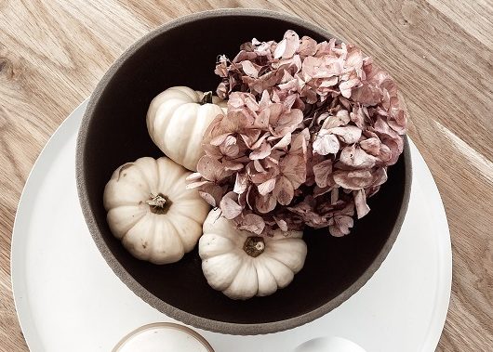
Operator: In this picture, how far from the camera is the dried hydrangea flower head near [299, 135]? Use a full sentence.
Robot: From the viewpoint of this photo, the dried hydrangea flower head near [299, 135] is 0.749 m away.
Operator: Estimate the camera's range to the white mini pumpkin near [154, 210]. Use a full sentence.
Robot: By my estimate, the white mini pumpkin near [154, 210] is 0.843 m from the camera.
Operator: Would you say the spot at [179, 252] sits under 2 m away from the camera?
Robot: yes
Operator: What is the Euclidean distance between the spot at [179, 252] and the dark brown ceramic bowl near [132, 140]? Use a full sentence.
Robot: A straight line from the spot at [179, 252] to the dark brown ceramic bowl near [132, 140] would be 0.102 m long.
Operator: Estimate the camera's range to the dark brown ceramic bowl near [132, 140]. Use a full sentence.
Robot: The picture puts the dark brown ceramic bowl near [132, 140] at a depth of 0.877 m.
Operator: Depth to the spot at [430, 217], please. Use a full sentence.
Robot: The camera sees the spot at [430, 217] at a depth of 0.912 m.
